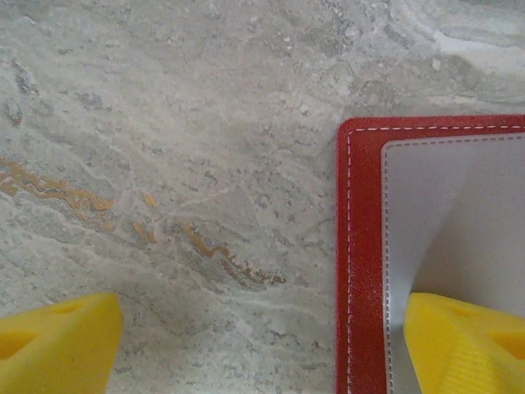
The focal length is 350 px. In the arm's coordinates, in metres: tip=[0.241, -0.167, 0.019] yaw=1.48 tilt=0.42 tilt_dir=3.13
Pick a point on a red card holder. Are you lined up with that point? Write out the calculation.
Red card holder: at (365, 354)
Spot straight below the gripper: (262, 303)
Offset right in the image ≈ 0.029 m
Offset up in the image ≈ -0.014 m
Image right, in the arm's axes = (cos(yaw), sin(yaw)) = (cos(1.48), sin(1.48)) = (0.091, 0.996)
Image up, in the arm's axes = (-sin(yaw), cos(yaw)) = (-0.996, 0.091)
Move = offset right * image right + offset up * image up = 0.029 * (0.091, 0.996) + (-0.014) * (-0.996, 0.091) = (0.017, 0.028) m
Goal = tip + move = (0.241, -0.167) + (0.017, 0.028) = (0.258, -0.139) m
Distance to move = sqrt(0.017^2 + 0.028^2) = 0.033 m
Lined up (within 0.02 m)? 0.033 >= 0.02, so no
